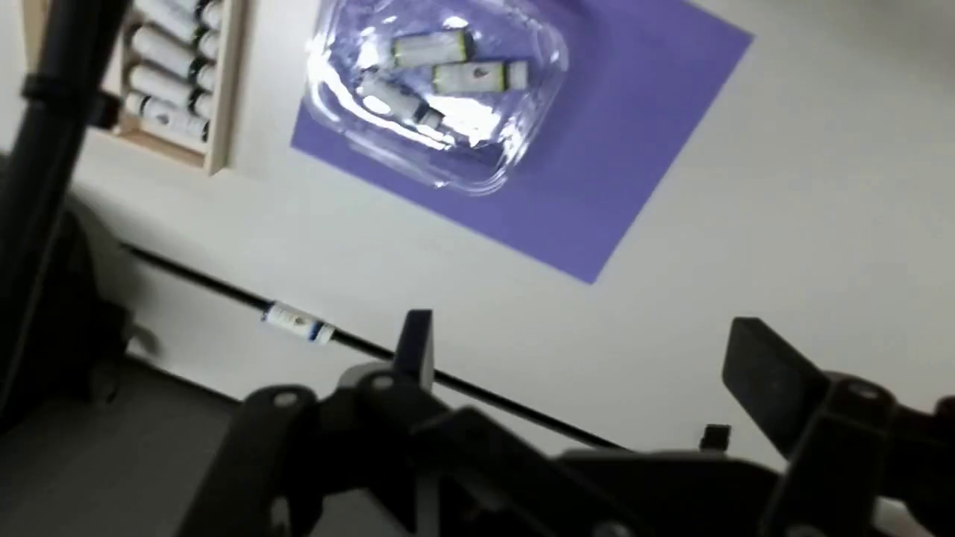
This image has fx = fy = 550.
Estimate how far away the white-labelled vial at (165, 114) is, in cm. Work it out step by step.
Real span ~ 7.7 cm
Edge pixels: (126, 99), (208, 132)
Span in pixels = sqrt((208 - 126)**2 + (132 - 99)**2) = 88 px
Depth = focal length * real span / span in pixels = 550 * 7.7 / 88 = 48.1 cm
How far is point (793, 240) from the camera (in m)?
0.509
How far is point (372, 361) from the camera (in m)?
0.645
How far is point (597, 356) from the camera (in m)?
0.607
